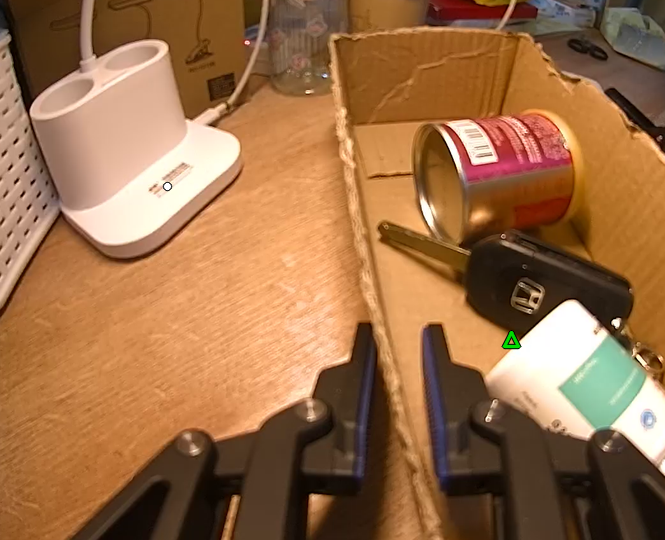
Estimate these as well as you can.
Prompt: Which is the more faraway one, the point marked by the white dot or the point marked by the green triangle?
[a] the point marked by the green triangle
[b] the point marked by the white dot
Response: b

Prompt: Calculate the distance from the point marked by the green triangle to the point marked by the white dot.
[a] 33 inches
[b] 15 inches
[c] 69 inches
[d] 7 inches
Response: d

